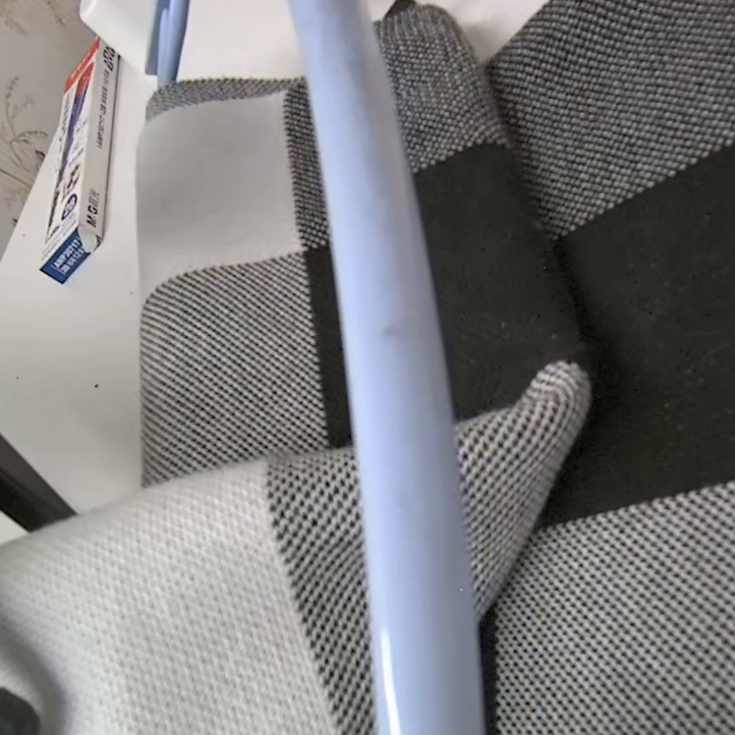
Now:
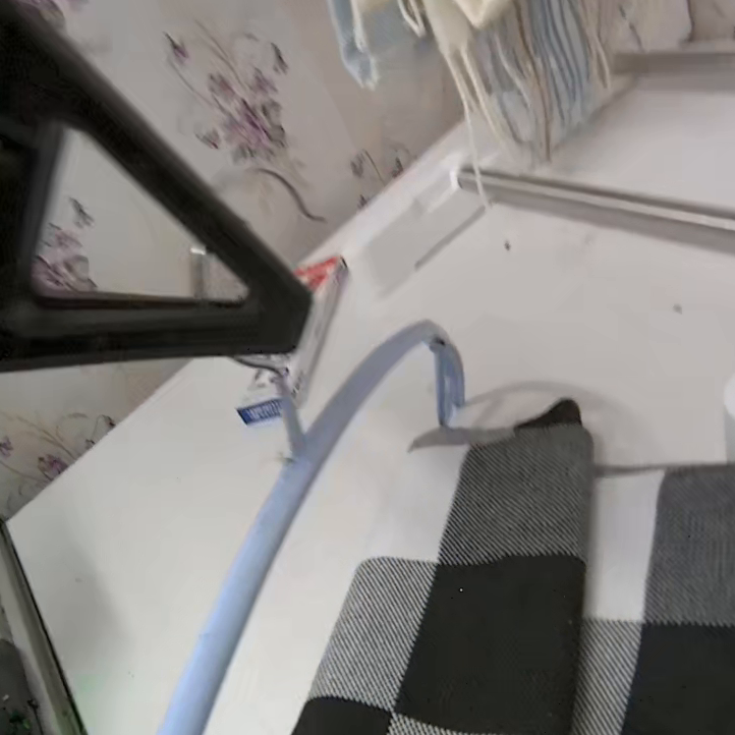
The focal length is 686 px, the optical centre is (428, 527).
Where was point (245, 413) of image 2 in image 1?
[52, 271]
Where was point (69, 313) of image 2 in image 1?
moved
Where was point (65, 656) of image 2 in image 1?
out of view
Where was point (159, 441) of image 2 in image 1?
out of view
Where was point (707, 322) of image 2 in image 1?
out of view
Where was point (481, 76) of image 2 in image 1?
out of view
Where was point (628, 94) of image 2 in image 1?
out of view
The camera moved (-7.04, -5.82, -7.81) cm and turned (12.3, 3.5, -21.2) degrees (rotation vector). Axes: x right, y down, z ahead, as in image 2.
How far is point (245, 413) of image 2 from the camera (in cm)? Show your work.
Match in image 1: (52, 271)
Lens distortion: small, but non-square pixels can throw off triangulation
Depth by eye ≈ 52.5 cm
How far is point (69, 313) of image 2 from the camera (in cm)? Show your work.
Match in image 1: it moved, so can't triangulate
Depth by eye ≈ 13.9 cm
